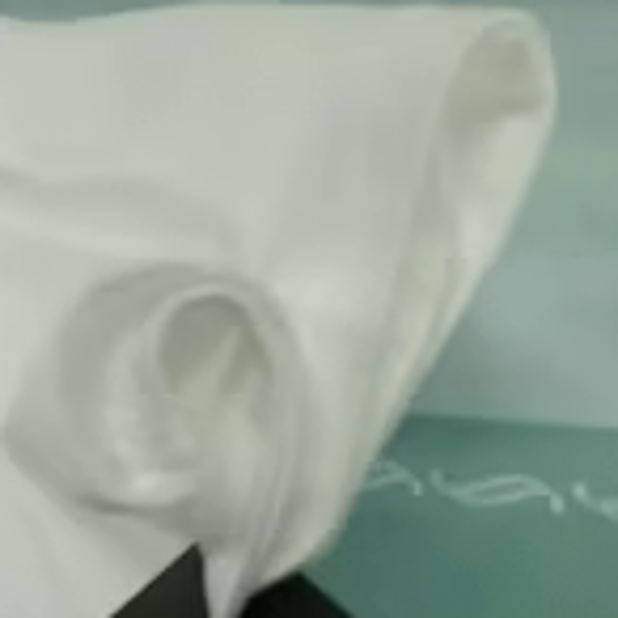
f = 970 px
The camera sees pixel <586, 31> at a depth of 22.0 centimeters.
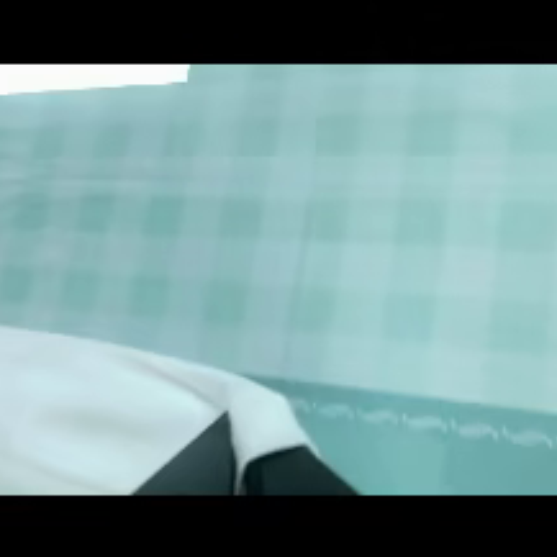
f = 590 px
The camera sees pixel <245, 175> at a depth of 55.9 centimeters.
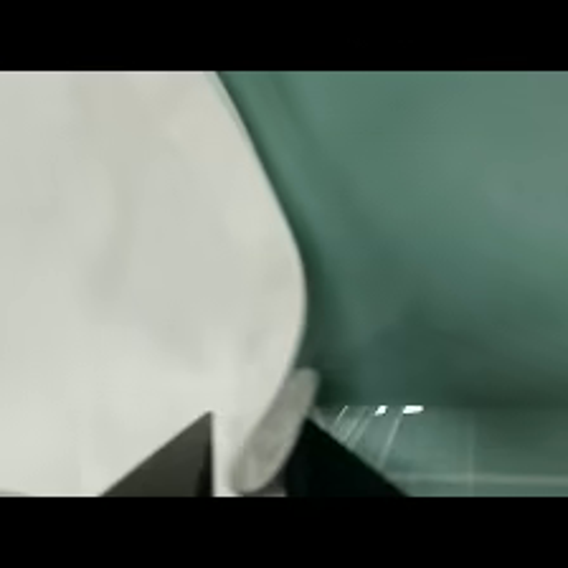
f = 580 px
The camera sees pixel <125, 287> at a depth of 18.8 centimeters.
